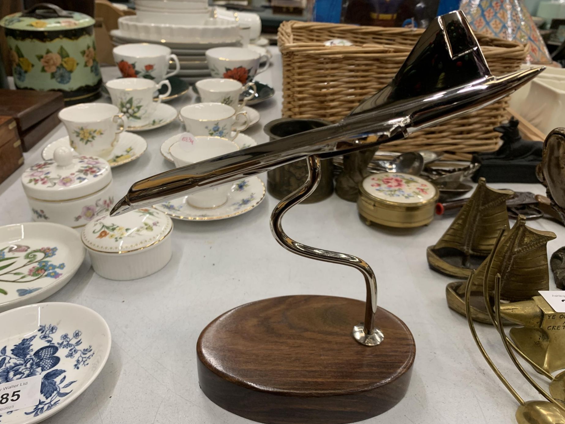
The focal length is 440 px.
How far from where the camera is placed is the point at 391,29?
108cm

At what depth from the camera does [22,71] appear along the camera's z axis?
1028 millimetres

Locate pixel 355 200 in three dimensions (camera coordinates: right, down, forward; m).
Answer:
(0.13, -0.02, 0.81)

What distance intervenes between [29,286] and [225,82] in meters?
0.65

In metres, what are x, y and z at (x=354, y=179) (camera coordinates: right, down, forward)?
(0.13, -0.06, 0.79)

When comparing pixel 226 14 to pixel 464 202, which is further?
pixel 226 14

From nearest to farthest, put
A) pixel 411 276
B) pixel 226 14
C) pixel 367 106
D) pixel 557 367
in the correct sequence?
pixel 367 106, pixel 557 367, pixel 411 276, pixel 226 14

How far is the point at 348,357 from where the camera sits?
0.46 m

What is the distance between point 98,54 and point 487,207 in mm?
1464

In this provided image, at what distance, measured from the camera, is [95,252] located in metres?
0.57

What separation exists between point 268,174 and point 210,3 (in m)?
1.94

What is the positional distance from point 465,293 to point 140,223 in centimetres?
44

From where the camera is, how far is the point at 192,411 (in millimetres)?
436

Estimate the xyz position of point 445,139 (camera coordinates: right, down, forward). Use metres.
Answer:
(0.33, -0.15, 0.90)

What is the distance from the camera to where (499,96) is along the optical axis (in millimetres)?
332

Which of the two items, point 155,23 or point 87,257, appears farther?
point 155,23

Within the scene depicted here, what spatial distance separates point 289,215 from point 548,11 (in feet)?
7.24

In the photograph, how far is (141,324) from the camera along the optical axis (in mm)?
533

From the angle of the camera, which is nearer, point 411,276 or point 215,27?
point 411,276

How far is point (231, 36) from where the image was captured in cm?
128

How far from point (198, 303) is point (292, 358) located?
172 mm

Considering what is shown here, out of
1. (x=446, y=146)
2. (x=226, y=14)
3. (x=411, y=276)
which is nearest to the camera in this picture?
(x=411, y=276)

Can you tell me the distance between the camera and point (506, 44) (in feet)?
2.93
